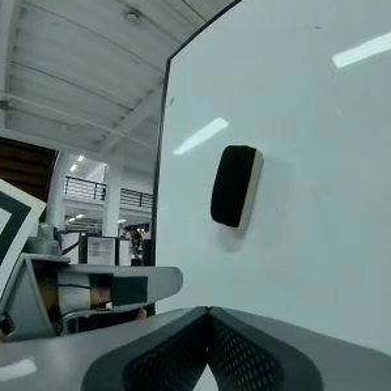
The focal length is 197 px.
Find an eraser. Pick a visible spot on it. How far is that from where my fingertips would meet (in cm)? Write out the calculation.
Where the fingertips would meet: at (202, 311), depth: about 10.7 cm
Eraser: at (235, 187), depth: about 24.3 cm
Ahead = object depth - fingertip depth = 24.3 - 10.7 = 13.6 cm
Right of the fingertips: about 3.4 cm
Down from the fingertips: about -9.1 cm
Straight-line distance = sqrt(ahead^2 + right^2 + down^2) = sqrt(13.6^2 + 3.4^2 + (-9.1)^2) = 16.7 cm
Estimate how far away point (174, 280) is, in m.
0.143
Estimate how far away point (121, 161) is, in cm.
256.0
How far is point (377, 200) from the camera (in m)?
0.153
